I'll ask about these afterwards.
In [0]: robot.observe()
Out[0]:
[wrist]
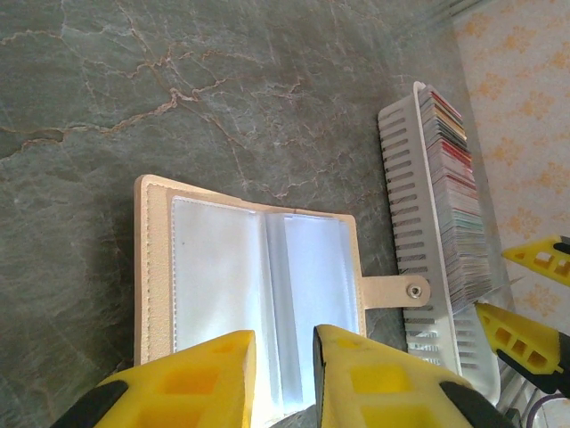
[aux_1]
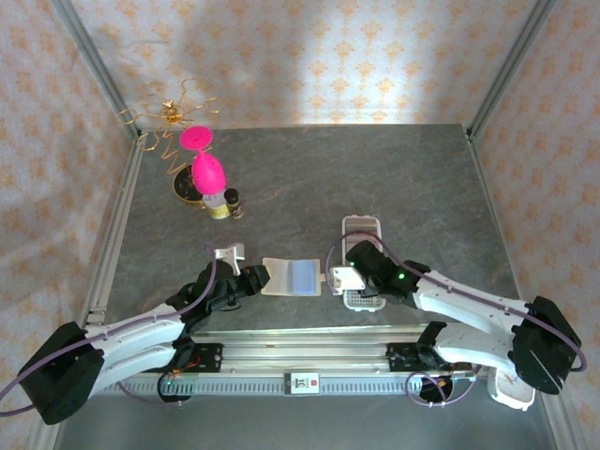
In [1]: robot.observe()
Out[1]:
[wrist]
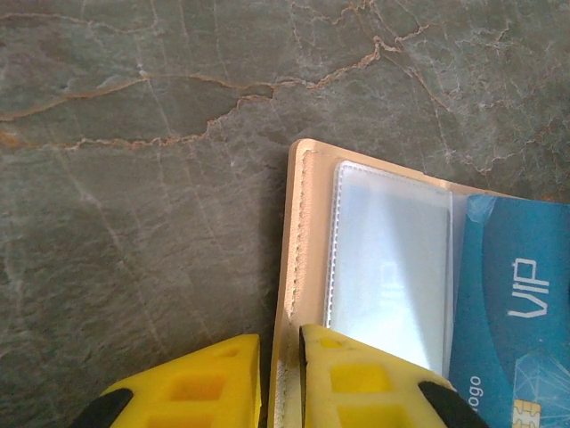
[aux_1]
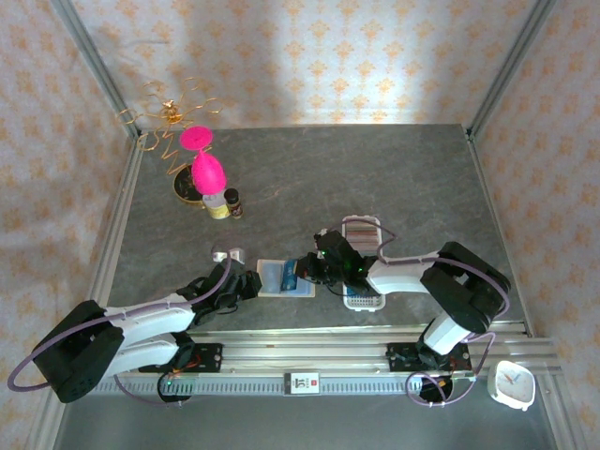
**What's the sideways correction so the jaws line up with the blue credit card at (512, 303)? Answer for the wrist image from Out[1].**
right: 7.7 cm

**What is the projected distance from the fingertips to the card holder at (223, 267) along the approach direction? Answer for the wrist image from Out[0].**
5.1 cm

